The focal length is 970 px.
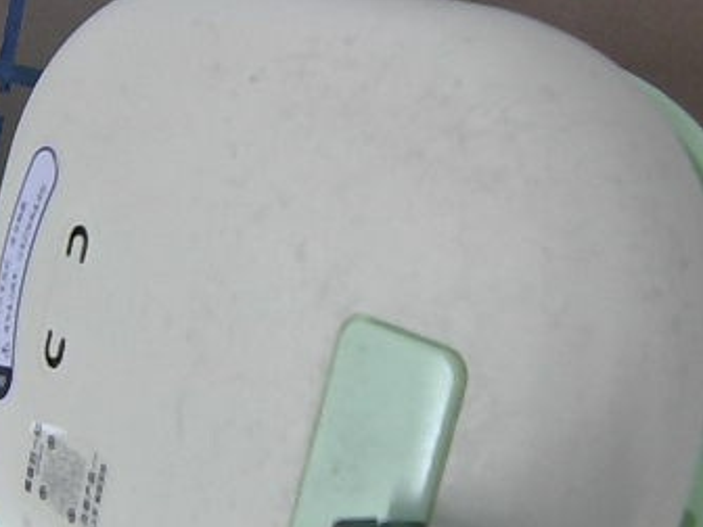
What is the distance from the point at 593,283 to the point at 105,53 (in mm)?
140

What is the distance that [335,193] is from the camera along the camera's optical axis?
196 mm

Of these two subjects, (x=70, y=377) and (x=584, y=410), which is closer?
(x=584, y=410)

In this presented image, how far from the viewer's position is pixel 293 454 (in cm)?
19.3

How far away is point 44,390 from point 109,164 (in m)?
0.058

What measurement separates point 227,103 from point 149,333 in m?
0.055

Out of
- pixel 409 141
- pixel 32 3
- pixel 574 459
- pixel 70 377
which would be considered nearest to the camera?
pixel 574 459

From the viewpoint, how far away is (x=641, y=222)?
0.575 feet

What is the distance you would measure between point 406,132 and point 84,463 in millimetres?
111

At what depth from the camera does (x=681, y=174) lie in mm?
185

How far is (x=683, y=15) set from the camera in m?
0.353

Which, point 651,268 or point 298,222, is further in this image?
point 298,222

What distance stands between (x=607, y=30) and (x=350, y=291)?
21.8 centimetres

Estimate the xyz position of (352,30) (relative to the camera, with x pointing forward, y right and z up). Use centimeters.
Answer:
(20.4, 0.0, 4.9)

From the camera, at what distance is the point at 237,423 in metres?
0.203

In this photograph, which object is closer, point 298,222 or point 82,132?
point 298,222

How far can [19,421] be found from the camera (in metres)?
0.246

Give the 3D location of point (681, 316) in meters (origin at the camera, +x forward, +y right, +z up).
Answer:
(0.175, 0.058, -0.009)

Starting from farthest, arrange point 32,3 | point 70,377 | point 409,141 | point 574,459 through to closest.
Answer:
point 32,3
point 70,377
point 409,141
point 574,459

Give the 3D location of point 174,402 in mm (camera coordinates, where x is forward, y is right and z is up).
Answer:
(213, -39, -31)

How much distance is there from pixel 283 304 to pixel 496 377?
0.161ft

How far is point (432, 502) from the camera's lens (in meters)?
0.174

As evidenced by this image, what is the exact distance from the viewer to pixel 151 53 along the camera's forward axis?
0.234 metres
